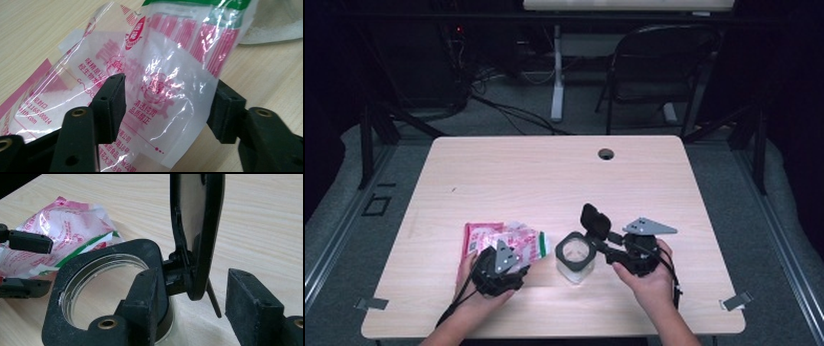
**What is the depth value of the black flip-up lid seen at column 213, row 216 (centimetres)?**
7 centimeters from the camera.

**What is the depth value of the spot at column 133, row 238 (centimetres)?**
30 centimeters from the camera.

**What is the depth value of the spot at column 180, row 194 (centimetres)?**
12 centimeters from the camera.

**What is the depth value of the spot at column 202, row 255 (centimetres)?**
8 centimeters from the camera.

